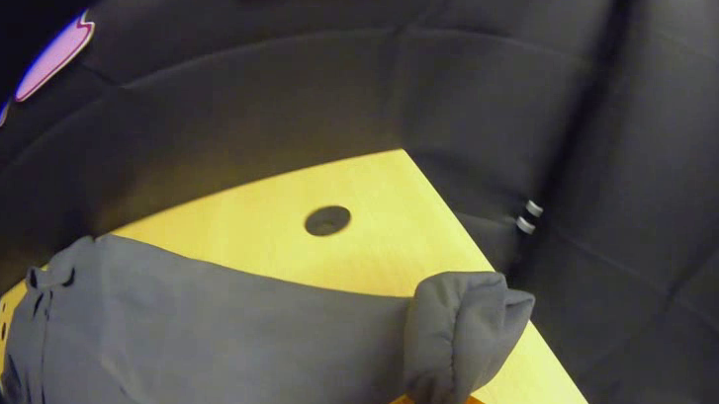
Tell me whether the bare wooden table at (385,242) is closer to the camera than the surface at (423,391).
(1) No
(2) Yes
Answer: 1
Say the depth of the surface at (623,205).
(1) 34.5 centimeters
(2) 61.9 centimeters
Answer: 1
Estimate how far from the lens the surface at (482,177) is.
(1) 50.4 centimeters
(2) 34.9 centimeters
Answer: 1
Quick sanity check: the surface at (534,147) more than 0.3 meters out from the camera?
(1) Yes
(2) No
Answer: 1
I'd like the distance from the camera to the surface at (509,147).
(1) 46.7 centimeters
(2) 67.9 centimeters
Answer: 1
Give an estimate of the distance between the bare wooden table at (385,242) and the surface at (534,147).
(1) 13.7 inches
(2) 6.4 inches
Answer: 1
